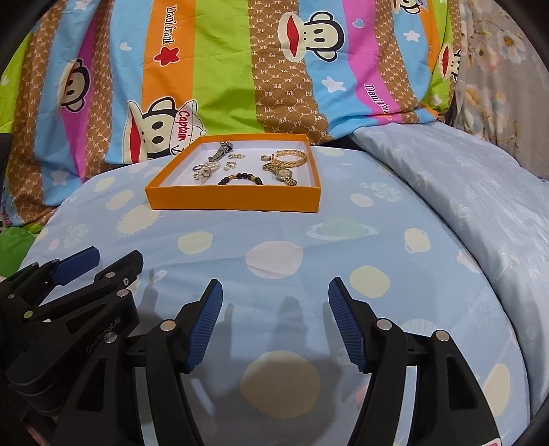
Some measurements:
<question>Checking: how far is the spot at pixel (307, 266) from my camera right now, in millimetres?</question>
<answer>176 millimetres.</answer>
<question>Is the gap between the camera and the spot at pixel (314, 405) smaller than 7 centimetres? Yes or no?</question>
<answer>No.</answer>
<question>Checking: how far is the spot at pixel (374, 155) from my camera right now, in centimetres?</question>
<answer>36 centimetres.</answer>
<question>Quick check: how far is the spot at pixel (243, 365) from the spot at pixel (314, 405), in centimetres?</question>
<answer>5 centimetres.</answer>
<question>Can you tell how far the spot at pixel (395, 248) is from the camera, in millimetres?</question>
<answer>188 millimetres.</answer>
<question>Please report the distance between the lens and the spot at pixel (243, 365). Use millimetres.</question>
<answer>115 millimetres.</answer>
